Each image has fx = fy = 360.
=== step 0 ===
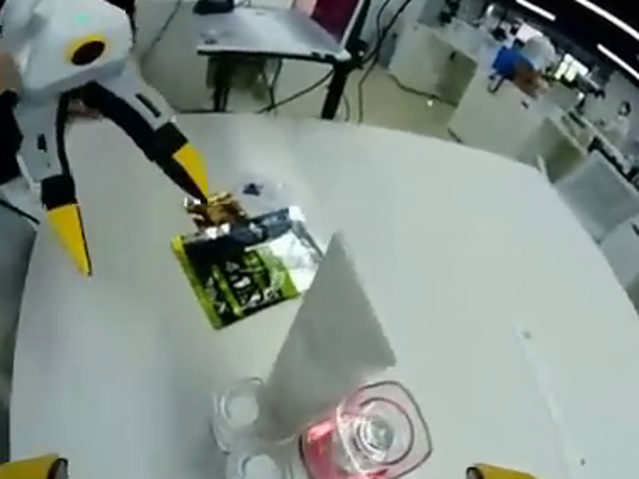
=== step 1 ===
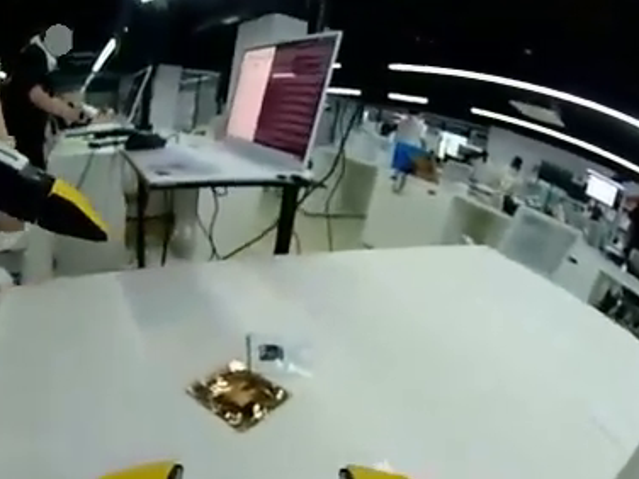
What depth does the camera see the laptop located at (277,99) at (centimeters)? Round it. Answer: roughly 64cm
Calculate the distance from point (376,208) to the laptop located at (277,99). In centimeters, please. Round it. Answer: roughly 247cm
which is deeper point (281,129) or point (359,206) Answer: point (359,206)
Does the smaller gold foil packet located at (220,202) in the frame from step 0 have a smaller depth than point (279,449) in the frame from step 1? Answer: no
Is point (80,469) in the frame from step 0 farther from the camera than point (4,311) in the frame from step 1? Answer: no
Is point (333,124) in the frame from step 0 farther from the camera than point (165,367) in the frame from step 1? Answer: yes
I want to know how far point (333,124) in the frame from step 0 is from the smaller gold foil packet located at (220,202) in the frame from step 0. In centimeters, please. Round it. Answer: roughly 33cm
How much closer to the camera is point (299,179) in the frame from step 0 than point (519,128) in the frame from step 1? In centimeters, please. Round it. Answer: 416cm
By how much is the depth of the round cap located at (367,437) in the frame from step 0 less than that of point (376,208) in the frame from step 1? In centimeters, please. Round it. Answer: 292cm
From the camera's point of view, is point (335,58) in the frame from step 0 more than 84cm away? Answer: no
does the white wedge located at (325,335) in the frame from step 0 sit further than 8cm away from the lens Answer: yes
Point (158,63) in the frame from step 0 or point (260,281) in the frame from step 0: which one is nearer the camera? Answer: point (260,281) in the frame from step 0
